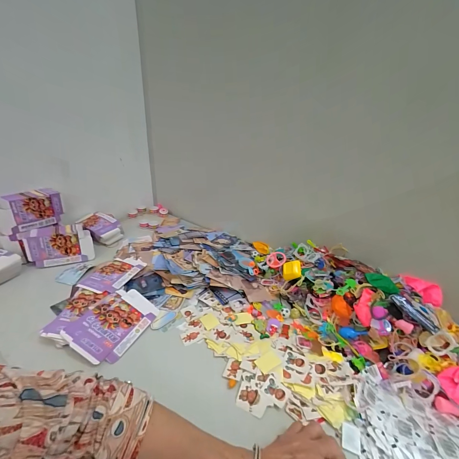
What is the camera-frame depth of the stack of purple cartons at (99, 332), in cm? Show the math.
Edges: (133, 289), (76, 352)
Real size across the view ≈ 16.7 cm
Size in the image = √((133 − 76)² + (352 − 289)²) = 85 px
Focal length ≈ 250 px
Distance from the camera = focal length × real size / size in the image = 250 × 16.7 / 85 = 49.1 cm
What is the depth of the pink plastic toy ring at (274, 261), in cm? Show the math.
Edges: (265, 260), (286, 260)
Real size across the view ≈ 5.4 cm
Size in the image = 286 − 265 = 21 px
Distance from the camera = focal length × real size / size in the image = 250 × 5.4 / 21 = 64.3 cm
